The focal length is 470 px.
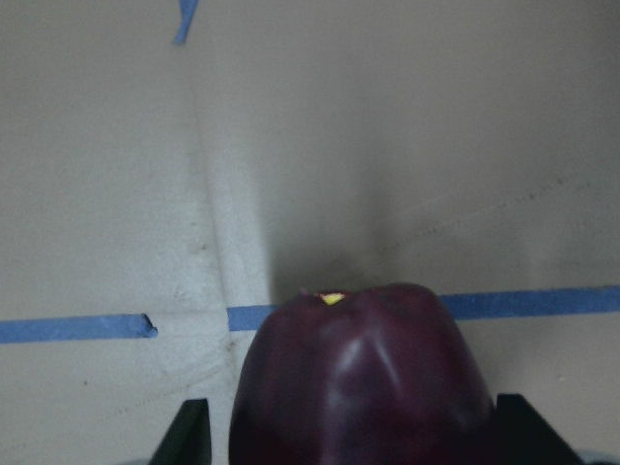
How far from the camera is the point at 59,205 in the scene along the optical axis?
0.583ft

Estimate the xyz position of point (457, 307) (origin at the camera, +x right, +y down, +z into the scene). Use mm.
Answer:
(53, 27, 168)

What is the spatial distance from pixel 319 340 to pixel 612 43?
12.7 cm

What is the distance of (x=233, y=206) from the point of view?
0.555 ft

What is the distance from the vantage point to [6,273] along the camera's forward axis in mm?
187

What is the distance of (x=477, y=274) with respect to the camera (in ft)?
0.537

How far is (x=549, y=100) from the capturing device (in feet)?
0.487

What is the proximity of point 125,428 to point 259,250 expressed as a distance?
0.099m

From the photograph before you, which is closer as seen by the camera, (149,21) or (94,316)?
(149,21)

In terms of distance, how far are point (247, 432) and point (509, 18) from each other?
14.9 cm

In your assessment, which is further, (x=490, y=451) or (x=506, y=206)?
(x=506, y=206)

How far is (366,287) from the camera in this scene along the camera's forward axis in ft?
0.558

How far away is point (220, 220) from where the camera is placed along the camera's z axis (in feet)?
0.561

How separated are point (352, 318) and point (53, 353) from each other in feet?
0.434

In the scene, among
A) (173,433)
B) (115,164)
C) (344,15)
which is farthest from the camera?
(115,164)

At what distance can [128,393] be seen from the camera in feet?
0.635

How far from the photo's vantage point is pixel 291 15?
5.99 inches

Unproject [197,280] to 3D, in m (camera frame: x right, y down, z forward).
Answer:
(-0.042, 0.018, 0.178)

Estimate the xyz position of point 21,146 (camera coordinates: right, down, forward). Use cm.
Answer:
(-10.6, -3.2, 17.4)

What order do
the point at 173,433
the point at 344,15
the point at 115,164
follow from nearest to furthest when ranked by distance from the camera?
the point at 173,433 < the point at 344,15 < the point at 115,164

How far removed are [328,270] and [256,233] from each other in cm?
2.9

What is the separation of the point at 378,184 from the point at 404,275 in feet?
0.110

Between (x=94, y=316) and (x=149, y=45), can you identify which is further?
(x=94, y=316)
